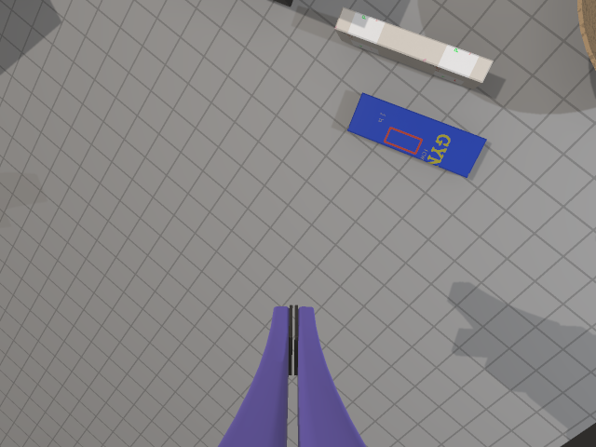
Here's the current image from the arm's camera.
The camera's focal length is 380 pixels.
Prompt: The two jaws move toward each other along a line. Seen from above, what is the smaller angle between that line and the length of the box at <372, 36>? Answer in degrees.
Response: 21°

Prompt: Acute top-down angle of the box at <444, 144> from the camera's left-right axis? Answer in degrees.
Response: 21°

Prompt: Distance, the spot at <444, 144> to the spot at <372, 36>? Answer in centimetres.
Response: 8.2 cm

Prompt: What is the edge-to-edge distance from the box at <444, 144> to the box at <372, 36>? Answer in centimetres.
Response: 2.6 cm

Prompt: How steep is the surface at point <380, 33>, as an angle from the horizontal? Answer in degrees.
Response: 0°

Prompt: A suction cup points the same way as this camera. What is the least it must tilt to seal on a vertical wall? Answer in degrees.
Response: 71°

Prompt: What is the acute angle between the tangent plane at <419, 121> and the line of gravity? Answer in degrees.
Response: 89°

